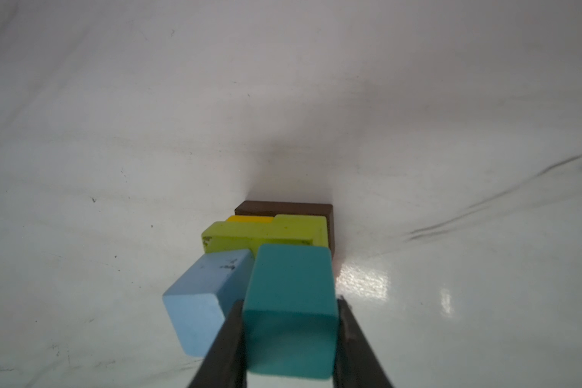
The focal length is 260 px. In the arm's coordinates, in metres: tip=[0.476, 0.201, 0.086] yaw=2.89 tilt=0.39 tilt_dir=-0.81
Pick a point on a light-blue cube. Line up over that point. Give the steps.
Light-blue cube: pixel (201, 298)
Spot straight below the gripper: (284, 314)
Gap right in the image ≈ -0.032 m
Gap up in the image ≈ 0.001 m
Image right, in the arm's axes = (cos(yaw), sin(yaw)) = (cos(2.89), sin(2.89)) = (-0.969, 0.249)
Image up, in the arm's axes = (-sin(yaw), cos(yaw)) = (-0.249, -0.969)
Move = gap right × image right + gap up × image up = -0.032 × (-0.969, 0.249) + 0.001 × (-0.249, -0.969) = (0.031, -0.009) m
Goal = tip + move = (0.476, 0.201) + (0.031, -0.009) = (0.507, 0.192) m
Length of the move = √(0.031² + (-0.009)²) = 0.032 m
Lined up to begin with (within 0.02 m)? 0.032 ≥ 0.02, so no
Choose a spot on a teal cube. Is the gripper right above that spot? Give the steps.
Teal cube: pixel (290, 306)
Spot straight below the gripper: (284, 314)
Gap right in the image ≈ 0.006 m
Gap up in the image ≈ 0.013 m
Image right, in the arm's axes = (cos(yaw), sin(yaw)) = (cos(2.89), sin(2.89)) = (-0.969, 0.249)
Image up, in the arm's axes = (-sin(yaw), cos(yaw)) = (-0.249, -0.969)
Move = gap right × image right + gap up × image up = 0.006 × (-0.969, 0.249) + 0.013 × (-0.249, -0.969) = (-0.009, -0.011) m
Goal = tip + move = (0.476, 0.201) + (-0.009, -0.011) = (0.467, 0.190) m
Length of the move = √((-0.009)² + (-0.011)²) = 0.014 m
Lined up (within 0.02 m)? 0.014 < 0.02, so yes
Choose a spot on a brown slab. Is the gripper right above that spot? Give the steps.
Brown slab: pixel (251, 207)
Spot straight below the gripper: (284, 314)
Gap right in the image ≈ -0.043 m
Gap up in the image ≈ 0.008 m
Image right, in the arm's axes = (cos(yaw), sin(yaw)) = (cos(2.89), sin(2.89)) = (-0.969, 0.249)
Image up, in the arm's axes = (-sin(yaw), cos(yaw)) = (-0.249, -0.969)
Move = gap right × image right + gap up × image up = -0.043 × (-0.969, 0.249) + 0.008 × (-0.249, -0.969) = (0.040, -0.018) m
Goal = tip + move = (0.476, 0.201) + (0.040, -0.018) = (0.516, 0.183) m
Length of the move = √(0.040² + (-0.018)²) = 0.044 m
Lined up (within 0.02 m)? 0.044 ≥ 0.02, so no
